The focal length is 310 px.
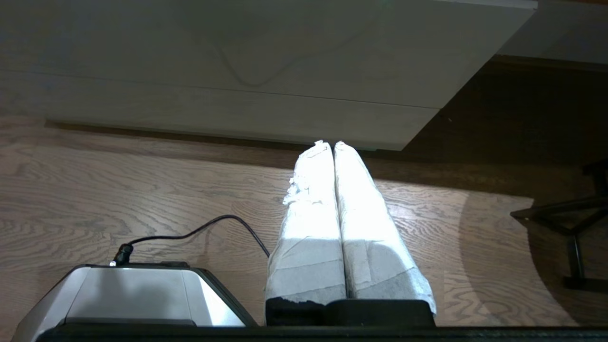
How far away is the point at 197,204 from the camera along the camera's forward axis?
88.1cm

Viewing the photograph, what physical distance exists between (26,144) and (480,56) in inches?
48.10

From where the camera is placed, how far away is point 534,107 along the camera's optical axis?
954 mm

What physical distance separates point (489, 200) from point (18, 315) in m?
1.334

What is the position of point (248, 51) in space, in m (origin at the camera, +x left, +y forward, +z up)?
(0.085, 0.465, 0.186)

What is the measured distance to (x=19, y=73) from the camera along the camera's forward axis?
607mm

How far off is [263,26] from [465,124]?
772 millimetres

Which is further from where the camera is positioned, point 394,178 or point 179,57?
point 394,178

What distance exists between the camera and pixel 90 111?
0.768 meters

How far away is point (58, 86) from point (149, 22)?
0.382 meters

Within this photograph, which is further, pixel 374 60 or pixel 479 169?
pixel 479 169

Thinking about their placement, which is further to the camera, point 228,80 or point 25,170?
point 25,170

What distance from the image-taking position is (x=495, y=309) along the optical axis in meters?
0.796

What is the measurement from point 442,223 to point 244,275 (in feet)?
1.879

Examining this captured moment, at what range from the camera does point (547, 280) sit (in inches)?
32.14

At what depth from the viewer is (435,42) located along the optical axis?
40.7 centimetres

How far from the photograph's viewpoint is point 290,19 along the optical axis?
1.286 ft

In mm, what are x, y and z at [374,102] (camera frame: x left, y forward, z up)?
(-134, 580, 135)

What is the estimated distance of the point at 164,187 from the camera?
2.938 ft

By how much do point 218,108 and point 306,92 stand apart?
22.2 centimetres

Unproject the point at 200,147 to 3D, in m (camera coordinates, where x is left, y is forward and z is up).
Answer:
(0.315, 0.927, 0.076)
